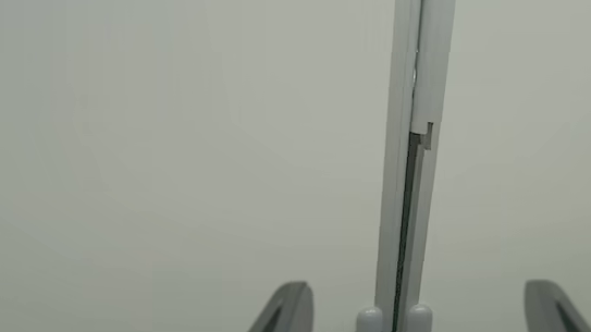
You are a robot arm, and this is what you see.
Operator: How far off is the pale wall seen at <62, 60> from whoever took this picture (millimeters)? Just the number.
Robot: 615
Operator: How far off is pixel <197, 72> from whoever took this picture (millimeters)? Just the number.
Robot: 631
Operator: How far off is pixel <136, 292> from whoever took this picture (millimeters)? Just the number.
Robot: 685
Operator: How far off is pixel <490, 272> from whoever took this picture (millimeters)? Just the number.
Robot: 730
